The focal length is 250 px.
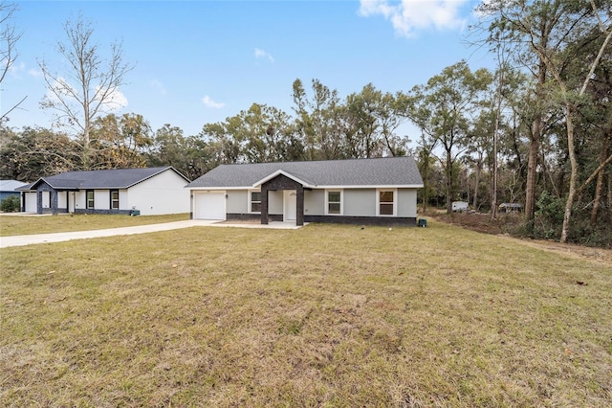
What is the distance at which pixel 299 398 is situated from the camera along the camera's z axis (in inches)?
89.6

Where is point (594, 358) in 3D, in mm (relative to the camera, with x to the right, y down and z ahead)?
(3210, 1719, 2836)

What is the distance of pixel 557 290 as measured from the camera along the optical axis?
4.86 metres

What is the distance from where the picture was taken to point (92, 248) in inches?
303

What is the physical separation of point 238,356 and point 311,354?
32.0 inches

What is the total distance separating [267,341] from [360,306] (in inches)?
63.9

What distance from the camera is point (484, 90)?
75.0ft

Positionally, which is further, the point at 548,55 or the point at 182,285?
the point at 548,55

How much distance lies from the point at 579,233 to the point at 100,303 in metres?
16.2

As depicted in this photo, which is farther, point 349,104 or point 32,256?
point 349,104

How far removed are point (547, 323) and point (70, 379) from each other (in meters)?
5.81

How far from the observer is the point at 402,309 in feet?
12.9

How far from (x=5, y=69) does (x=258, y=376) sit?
14.3 metres

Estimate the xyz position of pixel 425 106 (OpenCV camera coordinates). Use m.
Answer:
(11.77, -9.60, 25.19)

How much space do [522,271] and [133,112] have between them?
38.4 meters

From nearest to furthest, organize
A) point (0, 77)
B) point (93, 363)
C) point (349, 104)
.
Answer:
point (93, 363) → point (0, 77) → point (349, 104)

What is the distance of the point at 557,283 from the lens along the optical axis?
5328 mm

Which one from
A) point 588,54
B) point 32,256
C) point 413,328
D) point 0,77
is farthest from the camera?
point 588,54

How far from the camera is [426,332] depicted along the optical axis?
10.9ft

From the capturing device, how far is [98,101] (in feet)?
76.5

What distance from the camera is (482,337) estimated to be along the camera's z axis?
3.21m

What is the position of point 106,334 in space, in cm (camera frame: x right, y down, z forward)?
(-255, 167, 326)

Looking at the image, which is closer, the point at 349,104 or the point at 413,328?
the point at 413,328
